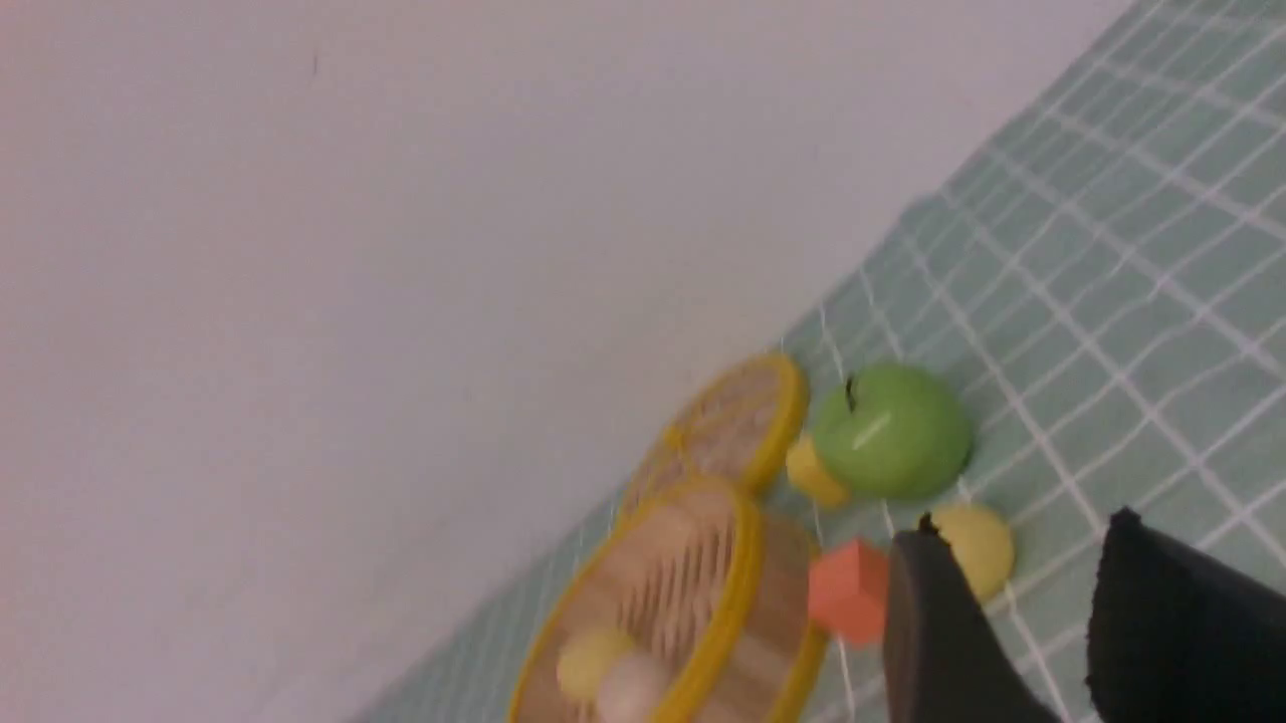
Width-wise, the green apple at (890, 428) comes in at 0.08 m.
